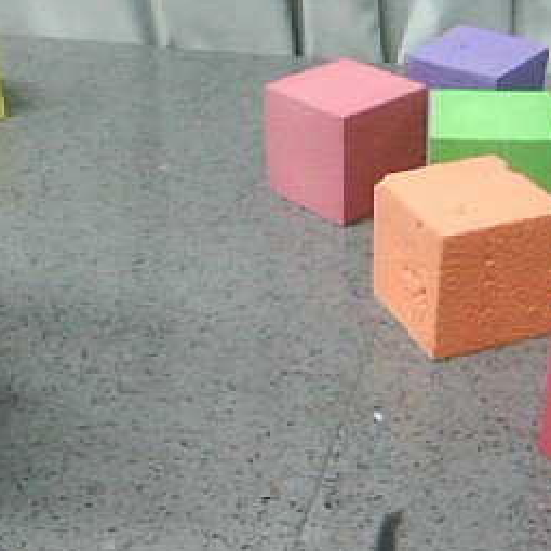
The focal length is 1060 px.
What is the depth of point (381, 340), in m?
0.47
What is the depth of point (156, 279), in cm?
50.9
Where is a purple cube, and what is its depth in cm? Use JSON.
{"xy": [472, 57], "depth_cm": 58.4}
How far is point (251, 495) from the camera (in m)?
0.39
